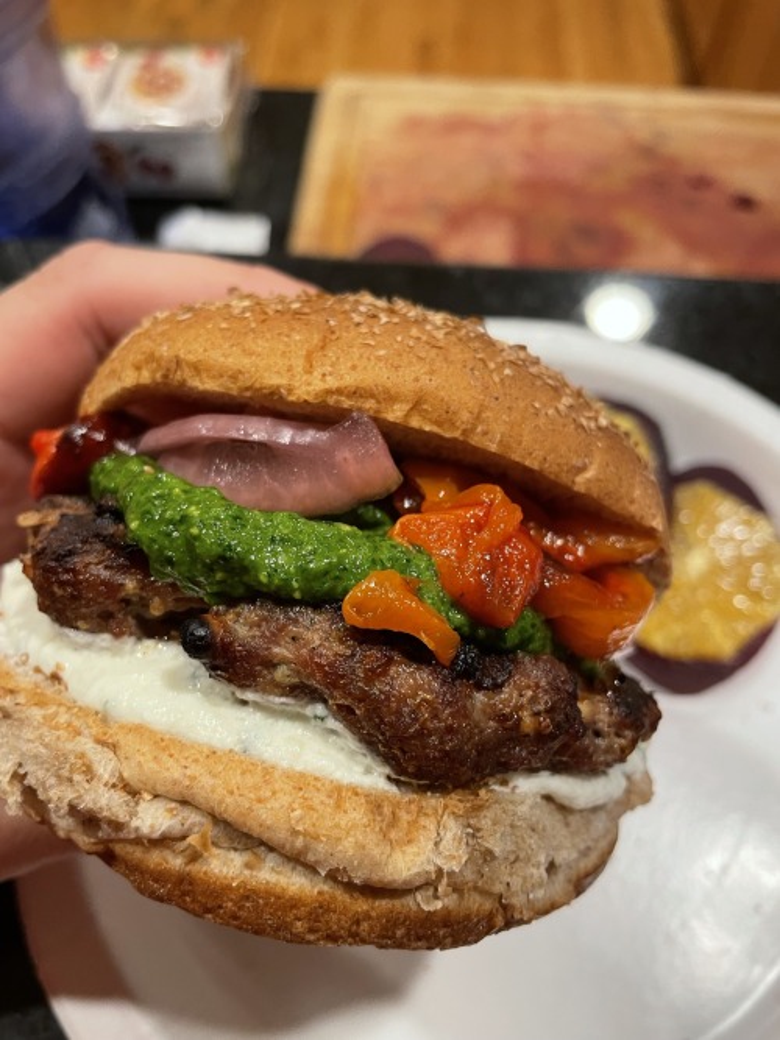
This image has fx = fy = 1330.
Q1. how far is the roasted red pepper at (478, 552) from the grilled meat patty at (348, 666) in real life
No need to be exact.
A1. approximately 3 centimeters

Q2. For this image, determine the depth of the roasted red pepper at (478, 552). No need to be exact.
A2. approximately 21 centimeters

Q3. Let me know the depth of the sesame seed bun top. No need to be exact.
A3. approximately 21 centimeters

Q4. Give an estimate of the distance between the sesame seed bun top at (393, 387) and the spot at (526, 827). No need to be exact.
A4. approximately 8 centimeters

